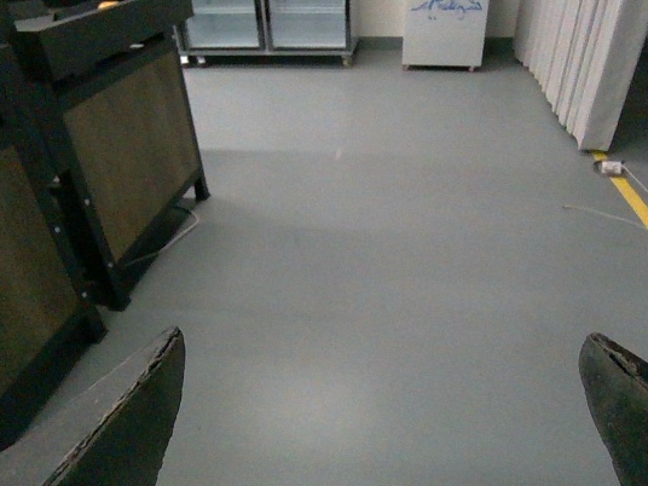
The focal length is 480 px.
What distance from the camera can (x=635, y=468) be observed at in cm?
8.2

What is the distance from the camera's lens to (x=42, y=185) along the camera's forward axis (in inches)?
41.31

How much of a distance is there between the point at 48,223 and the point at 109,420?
1150 mm

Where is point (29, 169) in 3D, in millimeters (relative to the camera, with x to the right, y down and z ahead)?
(-610, -152, 1013)

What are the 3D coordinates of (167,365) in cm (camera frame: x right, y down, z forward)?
(-2.9, 2.3, 9.0)

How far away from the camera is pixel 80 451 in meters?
0.067

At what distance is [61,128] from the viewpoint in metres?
1.086

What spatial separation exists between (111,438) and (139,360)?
15 mm

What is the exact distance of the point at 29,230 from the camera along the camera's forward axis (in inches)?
40.14

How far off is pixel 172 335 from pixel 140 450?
0.068ft

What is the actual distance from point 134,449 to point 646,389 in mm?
86

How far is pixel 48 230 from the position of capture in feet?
3.511

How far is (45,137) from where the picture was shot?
1049mm

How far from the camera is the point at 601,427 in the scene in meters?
0.091

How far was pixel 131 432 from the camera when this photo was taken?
0.259 feet

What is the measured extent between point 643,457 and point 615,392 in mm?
11

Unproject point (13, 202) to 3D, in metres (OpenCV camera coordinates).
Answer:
(-0.621, -0.081, 0.981)
